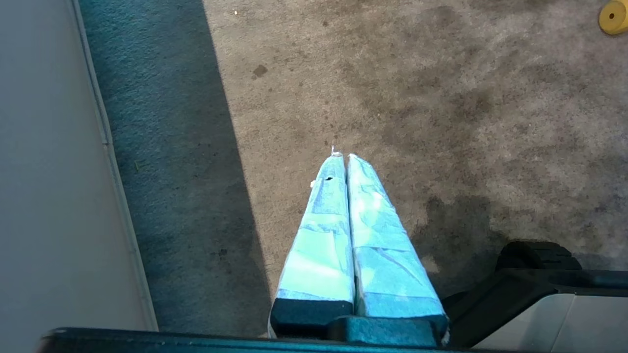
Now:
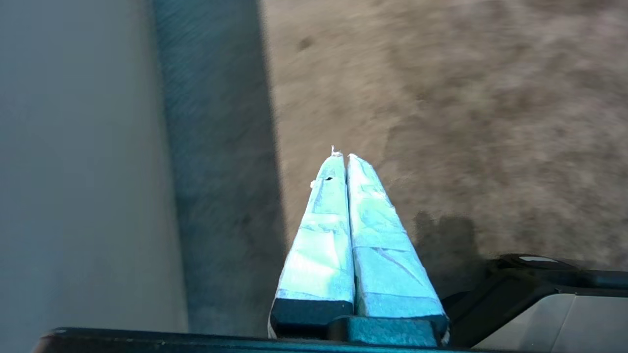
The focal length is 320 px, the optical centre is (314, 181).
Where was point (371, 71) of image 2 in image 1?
[327, 90]
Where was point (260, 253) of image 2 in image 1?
[240, 282]
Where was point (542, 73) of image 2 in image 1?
[497, 72]
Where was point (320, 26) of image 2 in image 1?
[272, 52]
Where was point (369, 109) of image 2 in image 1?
[330, 128]
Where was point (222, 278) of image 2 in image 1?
[206, 311]
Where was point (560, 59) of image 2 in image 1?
[513, 57]
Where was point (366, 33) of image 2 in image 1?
[318, 53]
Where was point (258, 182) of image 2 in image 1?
[229, 213]
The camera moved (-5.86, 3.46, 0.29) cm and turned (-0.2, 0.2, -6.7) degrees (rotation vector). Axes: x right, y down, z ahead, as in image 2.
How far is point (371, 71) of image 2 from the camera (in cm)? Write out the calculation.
In image 1: (327, 90)
Lens distortion: small
Without the rotation = (327, 90) rotated by (0.2, -0.2, 6.7) degrees = (336, 91)
Disparity in x = 336 − 371 = -35 px
Pixels from centre = 336 − 314 = 22 px
Depth = (focal length × move right − pixels from centre × move ahead) ÷ disparity = (320 × (-5.86) − 22 × 0.29) ÷ (-35) = (-1875.2 − 6.38) ÷ (-35) = -1881.58 ÷ (-35) = 53.8 cm
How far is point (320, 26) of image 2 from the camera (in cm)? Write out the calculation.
In image 1: (272, 52)
Lens distortion: small
Without the rotation = (272, 52) rotated by (0.2, -0.2, 6.7) degrees = (286, 47)
Disparity in x = 286 − 320 = -34 px
Pixels from centre = 286 − 314 = -28 px
Depth = (focal length × move right − pixels from centre × move ahead) ÷ disparity = (320 × (-5.86) − (-28) × 0.29) ÷ (-34) = (-1875.2 − (-8.12)) ÷ (-34) = -1867.08 ÷ (-34) = 54.9 cm
